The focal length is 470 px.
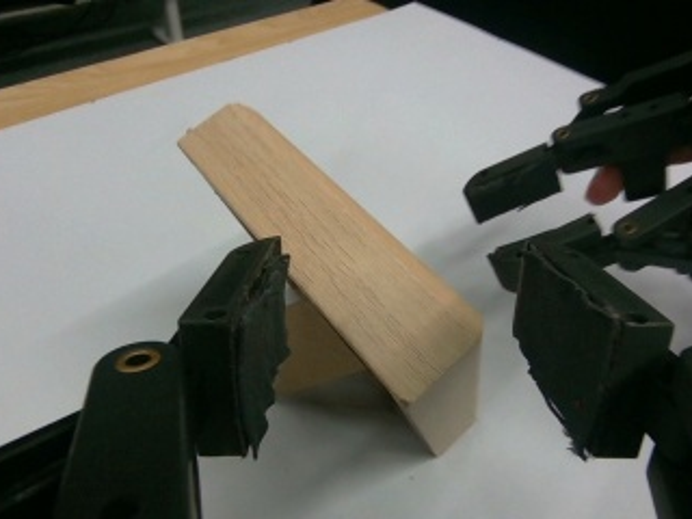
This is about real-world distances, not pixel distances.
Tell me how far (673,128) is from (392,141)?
0.217m

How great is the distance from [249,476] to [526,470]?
4.81 inches

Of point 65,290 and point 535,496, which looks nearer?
point 535,496

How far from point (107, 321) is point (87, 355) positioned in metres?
0.020

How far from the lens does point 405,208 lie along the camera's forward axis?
12.51 inches

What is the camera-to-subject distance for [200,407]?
2.80 inches

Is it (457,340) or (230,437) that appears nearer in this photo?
(230,437)

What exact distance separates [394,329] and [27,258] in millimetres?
239

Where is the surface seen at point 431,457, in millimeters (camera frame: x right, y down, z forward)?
(38, 89, 208)

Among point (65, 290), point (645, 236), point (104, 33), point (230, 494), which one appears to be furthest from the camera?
point (104, 33)

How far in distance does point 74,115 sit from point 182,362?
360 mm

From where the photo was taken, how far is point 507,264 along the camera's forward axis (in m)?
0.174

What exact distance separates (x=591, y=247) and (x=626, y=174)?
55mm

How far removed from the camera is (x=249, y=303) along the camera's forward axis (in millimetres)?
79

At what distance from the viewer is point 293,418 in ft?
0.705

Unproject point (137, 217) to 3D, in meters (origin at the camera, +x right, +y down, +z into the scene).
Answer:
(-0.129, -0.026, 0.291)

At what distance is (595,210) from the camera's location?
1.102 ft

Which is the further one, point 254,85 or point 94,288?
point 254,85

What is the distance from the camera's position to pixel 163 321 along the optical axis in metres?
0.243

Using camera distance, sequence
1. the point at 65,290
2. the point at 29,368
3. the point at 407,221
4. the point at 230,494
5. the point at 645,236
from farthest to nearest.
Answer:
the point at 407,221, the point at 65,290, the point at 29,368, the point at 230,494, the point at 645,236

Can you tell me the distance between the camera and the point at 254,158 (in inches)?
5.92

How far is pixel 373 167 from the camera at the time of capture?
345 mm

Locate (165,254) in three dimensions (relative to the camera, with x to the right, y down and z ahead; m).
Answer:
(-0.104, -0.003, 0.273)
